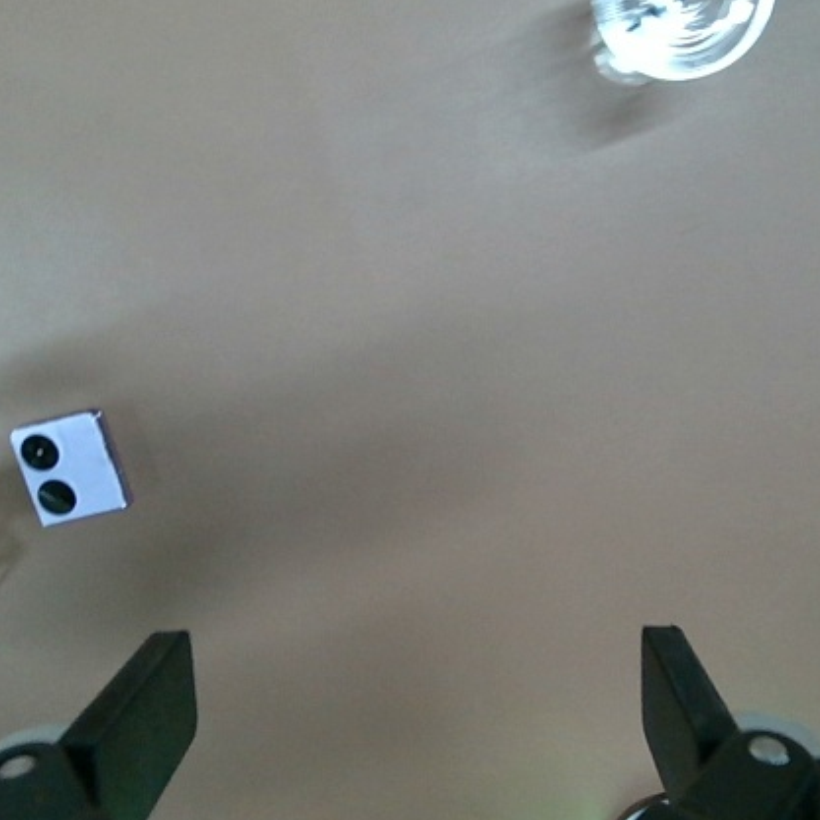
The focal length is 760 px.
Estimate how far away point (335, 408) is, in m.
0.613
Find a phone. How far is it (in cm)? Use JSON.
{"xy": [73, 467], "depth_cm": 61.0}
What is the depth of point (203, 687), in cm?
67.0
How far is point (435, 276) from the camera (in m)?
0.589
